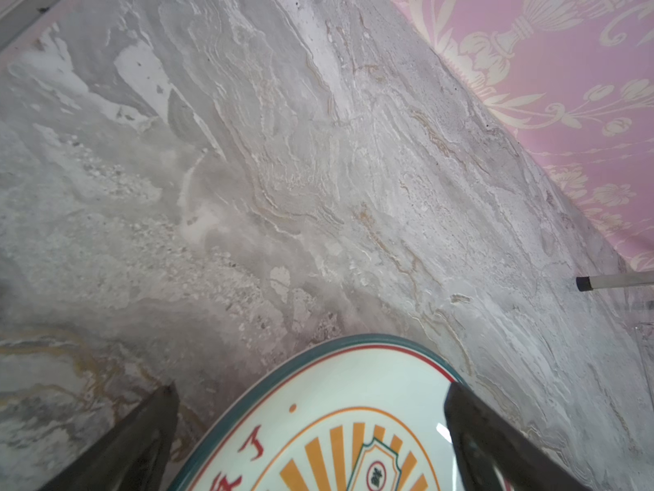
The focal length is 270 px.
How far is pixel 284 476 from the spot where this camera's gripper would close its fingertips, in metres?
0.04

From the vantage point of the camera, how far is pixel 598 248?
406 mm

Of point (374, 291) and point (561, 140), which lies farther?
point (561, 140)

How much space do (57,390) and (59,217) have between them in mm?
57

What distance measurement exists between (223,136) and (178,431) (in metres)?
0.12

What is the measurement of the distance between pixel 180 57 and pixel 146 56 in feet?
0.05

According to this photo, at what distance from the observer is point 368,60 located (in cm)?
21.6

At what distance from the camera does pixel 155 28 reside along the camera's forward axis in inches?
5.13

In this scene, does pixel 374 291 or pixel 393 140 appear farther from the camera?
pixel 393 140

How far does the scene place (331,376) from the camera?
12.2 centimetres

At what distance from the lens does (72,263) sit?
9.7 cm

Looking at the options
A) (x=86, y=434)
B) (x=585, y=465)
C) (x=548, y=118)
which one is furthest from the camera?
(x=548, y=118)

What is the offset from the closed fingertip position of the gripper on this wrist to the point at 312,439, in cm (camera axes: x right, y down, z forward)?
(-0.1, 2.9, 2.5)

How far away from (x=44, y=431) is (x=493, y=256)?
0.980 ft

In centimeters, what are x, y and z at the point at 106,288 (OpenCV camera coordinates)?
(-8.5, 1.5, 10.1)

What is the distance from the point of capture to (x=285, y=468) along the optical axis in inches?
4.44

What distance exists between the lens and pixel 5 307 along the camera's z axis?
0.09m

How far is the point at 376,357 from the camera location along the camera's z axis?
0.443 ft

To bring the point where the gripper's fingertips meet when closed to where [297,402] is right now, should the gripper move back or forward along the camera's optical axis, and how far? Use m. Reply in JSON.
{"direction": "forward", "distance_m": 0.019}

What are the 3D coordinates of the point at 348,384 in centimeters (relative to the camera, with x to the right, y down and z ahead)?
(1.0, 5.9, 12.8)

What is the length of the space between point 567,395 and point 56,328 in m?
0.39

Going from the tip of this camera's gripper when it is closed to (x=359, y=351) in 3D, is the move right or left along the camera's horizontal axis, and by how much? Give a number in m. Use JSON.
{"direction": "right", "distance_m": 0.021}

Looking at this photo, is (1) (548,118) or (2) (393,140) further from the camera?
(1) (548,118)

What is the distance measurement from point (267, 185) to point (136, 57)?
81 mm

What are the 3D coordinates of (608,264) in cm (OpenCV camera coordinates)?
(39.7, 2.4, 41.4)

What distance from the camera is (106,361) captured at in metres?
0.10

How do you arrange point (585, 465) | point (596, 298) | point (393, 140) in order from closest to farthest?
point (393, 140)
point (585, 465)
point (596, 298)
